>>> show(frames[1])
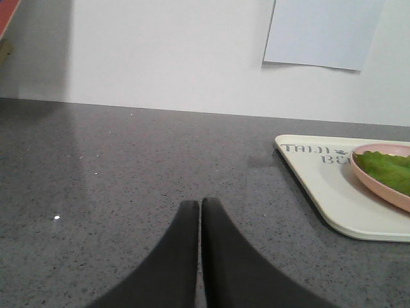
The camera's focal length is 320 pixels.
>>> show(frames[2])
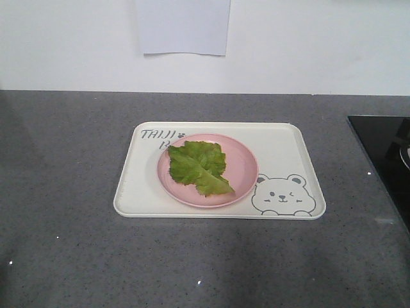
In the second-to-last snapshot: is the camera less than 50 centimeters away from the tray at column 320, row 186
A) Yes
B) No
A) Yes
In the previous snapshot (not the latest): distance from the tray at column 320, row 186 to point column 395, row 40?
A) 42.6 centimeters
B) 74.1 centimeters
A) 42.6 centimeters
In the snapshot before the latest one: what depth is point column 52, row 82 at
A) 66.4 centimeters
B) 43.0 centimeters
A) 66.4 centimeters
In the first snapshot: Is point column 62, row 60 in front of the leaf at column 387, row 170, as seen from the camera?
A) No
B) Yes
A) No
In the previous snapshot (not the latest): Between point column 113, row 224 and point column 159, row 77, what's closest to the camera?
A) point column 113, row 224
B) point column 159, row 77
A) point column 113, row 224
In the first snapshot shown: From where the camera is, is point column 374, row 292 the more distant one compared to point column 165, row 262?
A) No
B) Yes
B) Yes
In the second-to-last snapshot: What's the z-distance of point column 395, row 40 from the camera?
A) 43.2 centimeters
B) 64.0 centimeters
B) 64.0 centimeters
